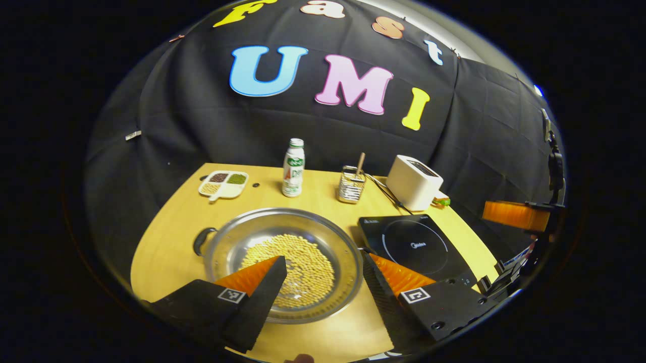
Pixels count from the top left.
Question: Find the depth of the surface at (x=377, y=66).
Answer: Roughly 549mm.

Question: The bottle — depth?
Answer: 469mm.

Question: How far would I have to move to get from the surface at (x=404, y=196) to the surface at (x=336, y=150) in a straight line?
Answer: Straight line: 409mm.

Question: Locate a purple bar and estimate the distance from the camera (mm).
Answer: This image doesn't seem to have a purple bar in it.

